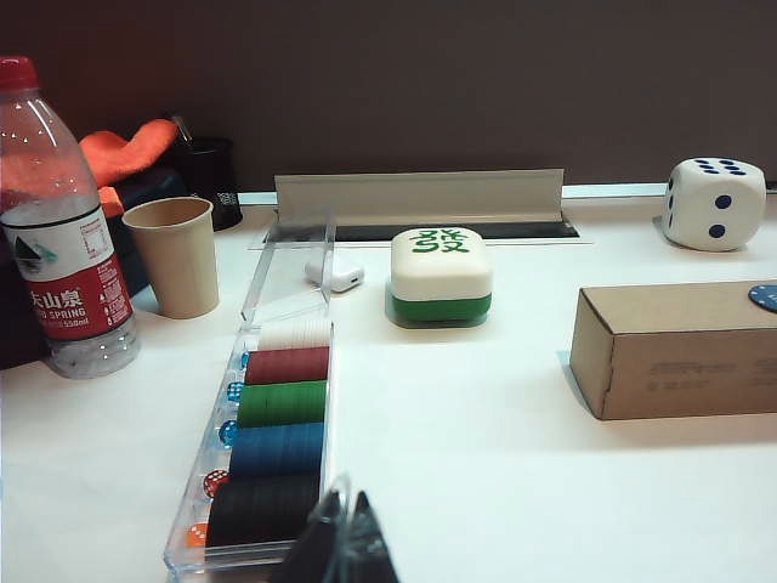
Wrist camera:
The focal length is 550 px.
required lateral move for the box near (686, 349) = right
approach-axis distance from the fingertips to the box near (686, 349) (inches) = 8.8
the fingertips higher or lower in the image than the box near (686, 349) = lower
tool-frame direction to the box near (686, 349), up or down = down
